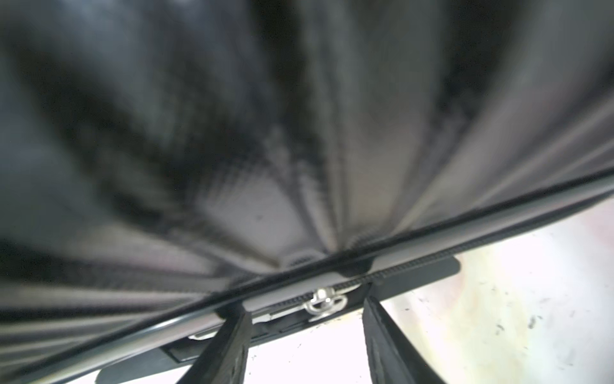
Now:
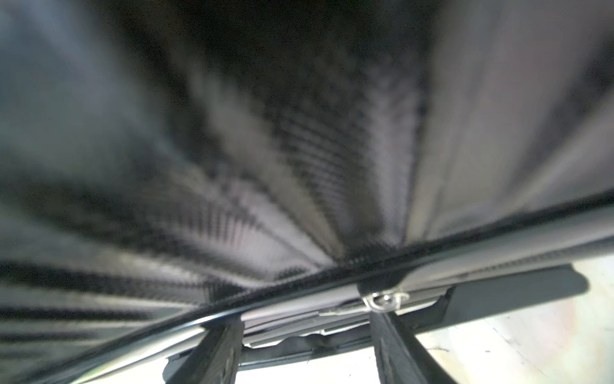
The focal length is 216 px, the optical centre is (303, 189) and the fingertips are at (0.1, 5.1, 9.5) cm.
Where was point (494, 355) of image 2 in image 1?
[411, 311]
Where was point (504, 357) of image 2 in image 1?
[418, 311]
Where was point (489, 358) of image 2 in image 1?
[407, 313]
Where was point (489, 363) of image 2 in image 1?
[408, 317]
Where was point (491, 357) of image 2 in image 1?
[409, 313]
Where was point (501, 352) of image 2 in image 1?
[416, 308]
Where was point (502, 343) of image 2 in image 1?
[417, 302]
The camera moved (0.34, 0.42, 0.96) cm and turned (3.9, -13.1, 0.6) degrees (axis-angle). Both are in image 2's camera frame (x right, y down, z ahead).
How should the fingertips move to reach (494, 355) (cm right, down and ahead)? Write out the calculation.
Same point in image 1: (411, 311)
Lens distortion: small
Corrected for the turn = (411, 311) rotated by (-3.9, 13.1, -0.6) degrees = (491, 353)
Shift in x = 491 - 494 = -3 px, too small to triangulate
Estimated depth ~ 13.4 cm
Right of the camera ~ 11.9 cm
Down from the camera ~ 9.6 cm
Offset = (right, down, depth) - fingertips = (11.9, 9.6, 13.4) - (0.1, 5.1, 9.5) = (11.8, 4.5, 3.9) cm
Between the fingers? no
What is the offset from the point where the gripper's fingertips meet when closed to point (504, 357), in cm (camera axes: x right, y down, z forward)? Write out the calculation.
Same point in image 1: (418, 311)
Lens distortion: small
Corrected for the turn = (418, 311) rotated by (-3.9, 13.1, -0.6) degrees = (502, 354)
Shift in y = 354 - 357 = -3 px, too small to triangulate
Estimated depth ~ 13.2 cm
Right of the camera ~ 12.4 cm
Down from the camera ~ 9.6 cm
Offset = (right, down, depth) - fingertips = (12.4, 9.6, 13.2) - (0.1, 5.1, 9.5) = (12.3, 4.5, 3.7) cm
Between the fingers? no
